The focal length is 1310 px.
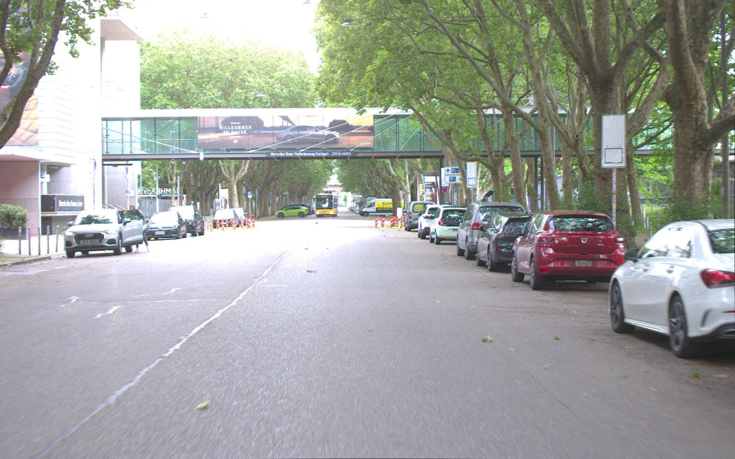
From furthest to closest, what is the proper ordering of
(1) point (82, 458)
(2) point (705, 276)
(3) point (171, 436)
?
(2) point (705, 276) > (3) point (171, 436) > (1) point (82, 458)

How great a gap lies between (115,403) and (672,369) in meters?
5.60

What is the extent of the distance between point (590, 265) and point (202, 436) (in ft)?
53.1

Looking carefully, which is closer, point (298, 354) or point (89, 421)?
point (89, 421)

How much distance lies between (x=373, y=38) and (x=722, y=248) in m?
42.6

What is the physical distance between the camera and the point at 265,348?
46.4 feet

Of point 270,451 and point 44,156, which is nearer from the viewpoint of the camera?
point 270,451

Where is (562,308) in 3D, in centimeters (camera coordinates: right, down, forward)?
(308, 130, 2045)

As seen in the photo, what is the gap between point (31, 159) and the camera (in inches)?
2936

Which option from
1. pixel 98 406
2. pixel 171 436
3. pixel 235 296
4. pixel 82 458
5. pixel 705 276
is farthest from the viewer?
pixel 235 296

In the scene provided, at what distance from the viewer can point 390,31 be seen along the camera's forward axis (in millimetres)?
57179

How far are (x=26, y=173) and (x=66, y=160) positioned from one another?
95.6 inches

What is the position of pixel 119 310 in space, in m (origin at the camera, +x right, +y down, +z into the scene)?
(-3.67, 1.27, 19.64)

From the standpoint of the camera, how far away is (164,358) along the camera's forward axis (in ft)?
43.2

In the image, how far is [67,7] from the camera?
1632 inches

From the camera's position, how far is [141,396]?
34.6 feet

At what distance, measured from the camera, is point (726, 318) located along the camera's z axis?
1274 cm

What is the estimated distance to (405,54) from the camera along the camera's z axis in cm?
4993

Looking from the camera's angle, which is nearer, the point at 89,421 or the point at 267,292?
the point at 89,421

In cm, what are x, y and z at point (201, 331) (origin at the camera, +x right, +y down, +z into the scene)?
(-200, 129, 1607)

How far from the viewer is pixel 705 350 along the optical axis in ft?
43.4

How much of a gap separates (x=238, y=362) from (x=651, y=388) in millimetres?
3996

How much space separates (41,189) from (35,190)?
36cm
